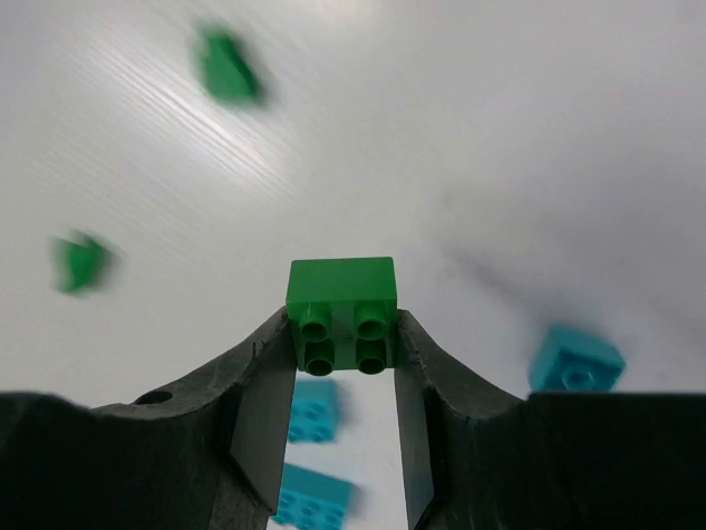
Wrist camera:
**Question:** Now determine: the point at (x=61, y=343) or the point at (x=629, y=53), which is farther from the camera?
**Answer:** point at (x=61, y=343)

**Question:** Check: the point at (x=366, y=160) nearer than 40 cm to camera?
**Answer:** Yes.

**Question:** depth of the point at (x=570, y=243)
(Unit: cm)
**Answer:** 19.8

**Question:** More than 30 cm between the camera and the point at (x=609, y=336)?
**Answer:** No.

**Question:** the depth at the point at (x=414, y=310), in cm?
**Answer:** 22.8

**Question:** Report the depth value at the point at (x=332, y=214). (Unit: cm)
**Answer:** 21.6

